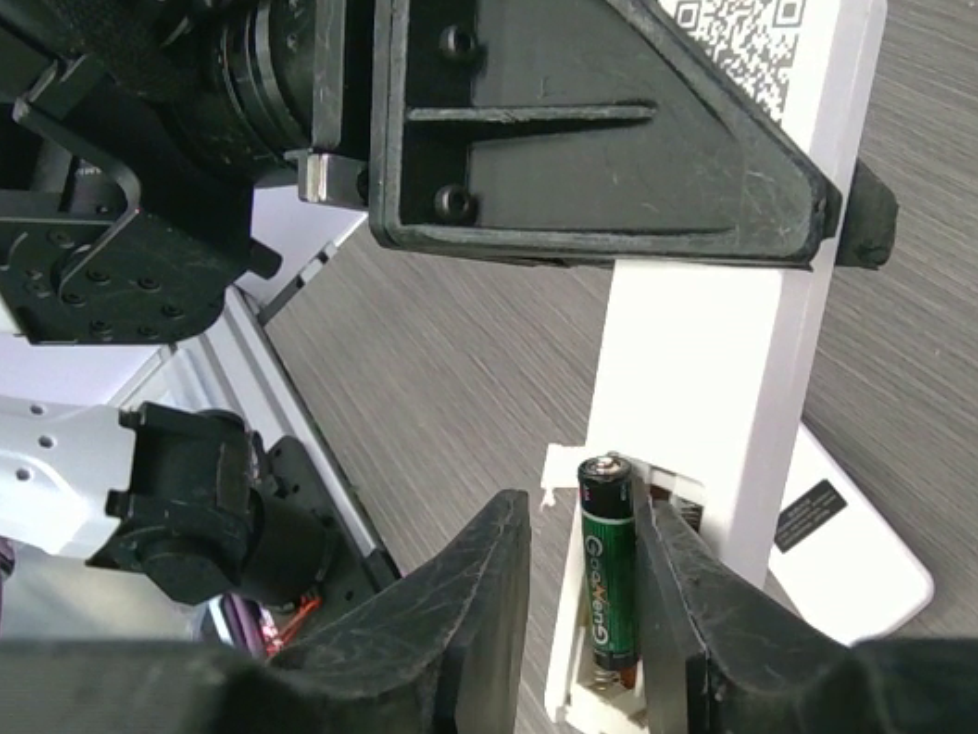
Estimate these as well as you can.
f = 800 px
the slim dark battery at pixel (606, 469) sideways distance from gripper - Right 0.5 centimetres.
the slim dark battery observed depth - 14.9 centimetres.
